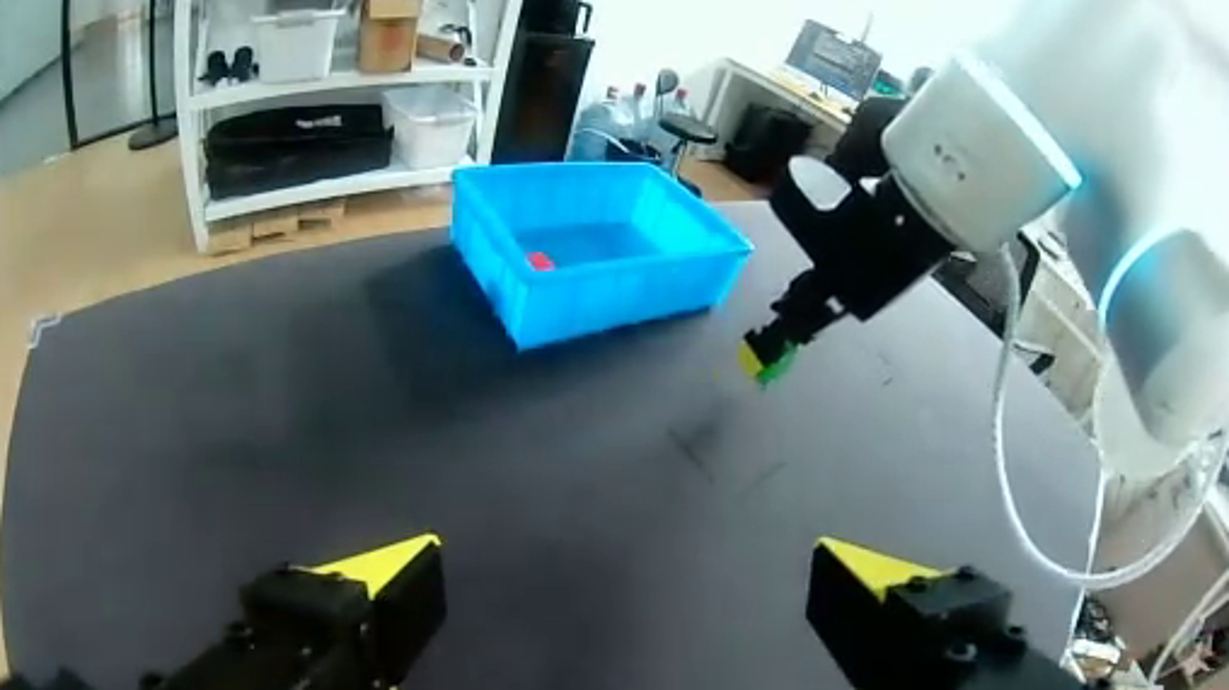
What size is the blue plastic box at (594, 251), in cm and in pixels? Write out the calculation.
Real span ≈ 25.1 cm
Opposite edges: (464, 260), (747, 241)
Span in the image = √((747 - 464)² + (260 - 241)²) = 284 px
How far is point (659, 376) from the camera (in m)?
0.39
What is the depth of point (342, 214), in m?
1.61
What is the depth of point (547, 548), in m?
0.27
